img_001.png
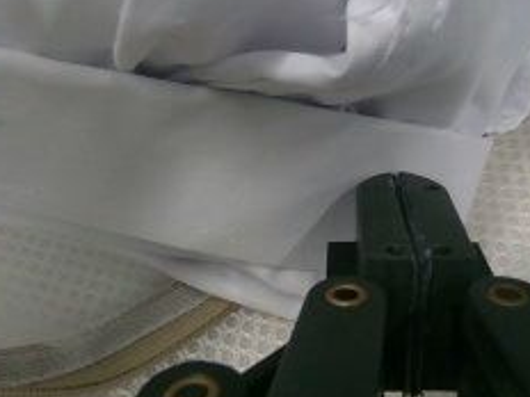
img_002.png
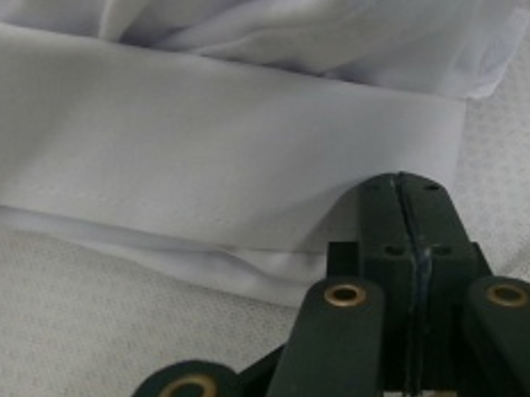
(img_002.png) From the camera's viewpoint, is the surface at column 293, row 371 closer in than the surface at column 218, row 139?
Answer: yes
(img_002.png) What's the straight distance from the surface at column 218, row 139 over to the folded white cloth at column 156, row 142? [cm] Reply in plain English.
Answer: Close to 1.3 cm.
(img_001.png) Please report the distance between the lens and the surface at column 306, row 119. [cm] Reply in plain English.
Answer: Estimated at 8.9 cm.
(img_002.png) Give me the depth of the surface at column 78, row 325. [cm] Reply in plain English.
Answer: The camera is 12.6 cm from the surface at column 78, row 325.
